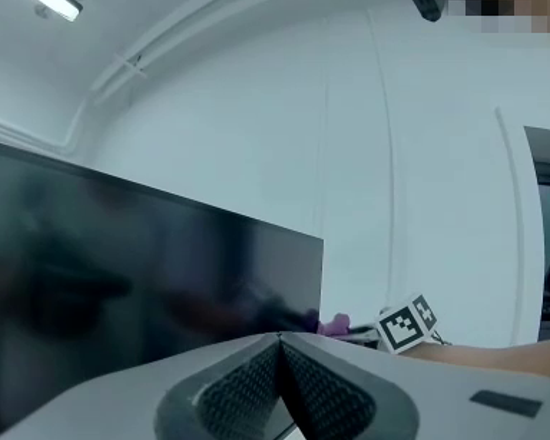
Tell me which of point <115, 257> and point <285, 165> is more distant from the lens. point <285, 165>
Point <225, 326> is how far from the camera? 214mm
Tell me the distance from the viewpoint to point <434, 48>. 849mm
